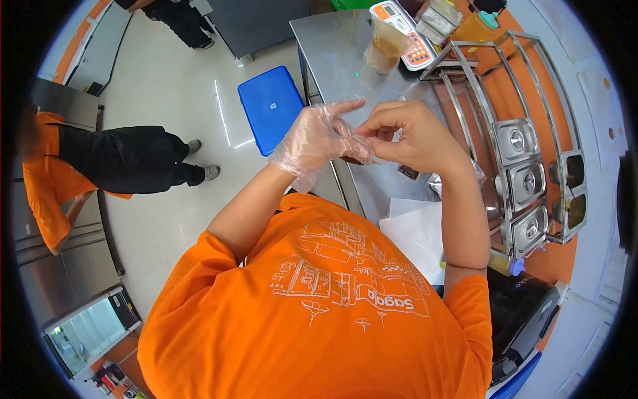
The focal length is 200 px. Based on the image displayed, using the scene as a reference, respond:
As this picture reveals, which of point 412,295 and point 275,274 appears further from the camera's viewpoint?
point 412,295

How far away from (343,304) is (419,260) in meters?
0.437

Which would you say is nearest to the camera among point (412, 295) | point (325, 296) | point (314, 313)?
point (314, 313)

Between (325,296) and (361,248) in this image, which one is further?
(361,248)

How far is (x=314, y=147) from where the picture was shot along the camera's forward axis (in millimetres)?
259

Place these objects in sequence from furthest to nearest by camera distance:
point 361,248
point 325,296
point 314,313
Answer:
point 361,248
point 325,296
point 314,313

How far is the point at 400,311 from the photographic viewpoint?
0.745 ft

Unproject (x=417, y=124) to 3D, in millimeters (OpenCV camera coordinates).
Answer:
(102, -84, 193)

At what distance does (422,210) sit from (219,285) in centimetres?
54.9

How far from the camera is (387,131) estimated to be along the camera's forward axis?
26.5 centimetres

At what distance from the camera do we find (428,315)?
22.3 centimetres

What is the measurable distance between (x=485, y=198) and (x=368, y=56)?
2.030 feet

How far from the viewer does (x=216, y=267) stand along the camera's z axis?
0.211 meters

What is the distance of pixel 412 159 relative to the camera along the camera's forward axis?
0.713ft

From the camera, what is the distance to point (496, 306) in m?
0.419

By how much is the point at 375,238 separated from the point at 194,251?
0.328 meters

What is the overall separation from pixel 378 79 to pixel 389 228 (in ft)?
1.589

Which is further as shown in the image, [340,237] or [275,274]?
[340,237]

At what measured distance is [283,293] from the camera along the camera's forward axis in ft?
0.644

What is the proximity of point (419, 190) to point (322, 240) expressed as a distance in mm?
493

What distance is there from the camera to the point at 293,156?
0.854 ft

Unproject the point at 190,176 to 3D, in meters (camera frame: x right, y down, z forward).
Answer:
(-0.961, -0.178, 1.235)

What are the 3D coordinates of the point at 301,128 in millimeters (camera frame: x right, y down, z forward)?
(-28, -95, 253)
